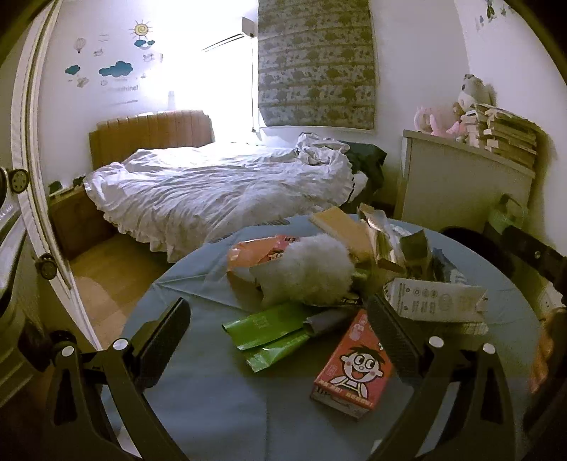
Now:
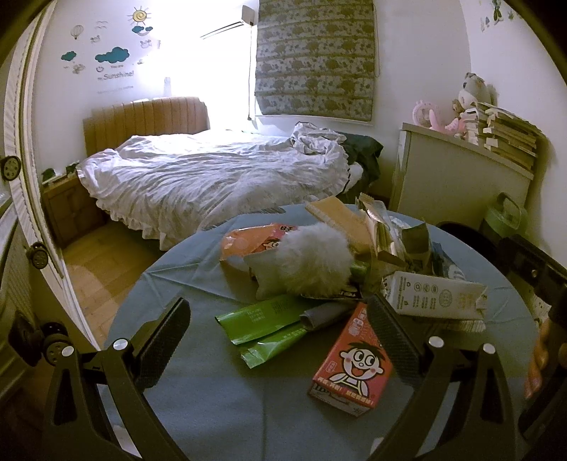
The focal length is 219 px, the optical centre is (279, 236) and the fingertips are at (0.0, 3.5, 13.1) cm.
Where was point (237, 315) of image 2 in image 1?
[243, 323]
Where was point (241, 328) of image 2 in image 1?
[246, 335]
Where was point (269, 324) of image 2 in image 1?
[273, 331]
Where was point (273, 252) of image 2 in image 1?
[277, 262]
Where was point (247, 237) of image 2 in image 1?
[253, 249]
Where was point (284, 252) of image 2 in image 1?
[287, 262]
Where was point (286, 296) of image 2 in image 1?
[290, 304]
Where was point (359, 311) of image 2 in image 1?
[360, 317]
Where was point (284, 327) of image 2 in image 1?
[288, 333]
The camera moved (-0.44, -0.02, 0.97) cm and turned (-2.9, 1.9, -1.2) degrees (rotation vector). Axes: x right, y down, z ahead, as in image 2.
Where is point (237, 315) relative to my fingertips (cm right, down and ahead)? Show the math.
Match in image 1: (243, 323)
Lens distortion: small
Without the rotation = (243, 323) rotated by (2.9, -1.9, 1.2) degrees = (235, 310)
Disparity in y = 310 − 315 = -5 px, too small to triangulate
Depth ≈ 17.5 cm
Right of the camera ≈ -3.5 cm
Down from the camera ≈ 6.7 cm
From the fingertips = (right, down, depth) − fingertips = (-3.5, 6.7, 17.5) − (0.0, 3.5, 13.1) = (-3.5, 3.2, 4.4) cm
Between the fingers? no
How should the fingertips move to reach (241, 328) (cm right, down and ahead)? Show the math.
Match in image 1: (246, 335)
Lens distortion: small
Without the rotation = (246, 335) rotated by (2.9, -1.9, 1.2) degrees = (237, 322)
Disparity in y = 322 − 328 = -6 px, too small to triangulate
Depth ≈ 16.6 cm
Right of the camera ≈ -3.1 cm
Down from the camera ≈ 7.5 cm
From the fingertips = (right, down, depth) − fingertips = (-3.1, 7.5, 16.6) − (0.0, 3.5, 13.1) = (-3.1, 4.0, 3.5) cm
Between the fingers? no
